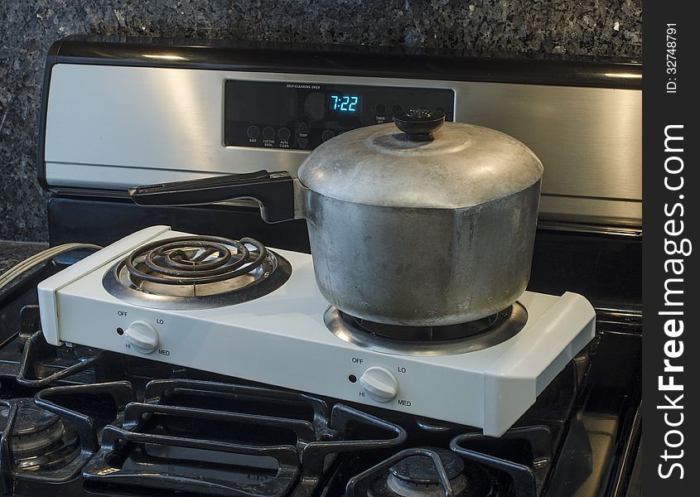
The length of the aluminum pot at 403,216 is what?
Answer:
37 centimeters
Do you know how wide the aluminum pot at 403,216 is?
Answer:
20 centimeters
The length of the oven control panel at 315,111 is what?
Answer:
27 centimeters
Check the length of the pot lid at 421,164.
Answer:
22 centimeters
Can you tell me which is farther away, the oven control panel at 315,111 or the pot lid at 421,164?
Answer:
the oven control panel
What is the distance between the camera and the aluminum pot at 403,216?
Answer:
121 centimeters
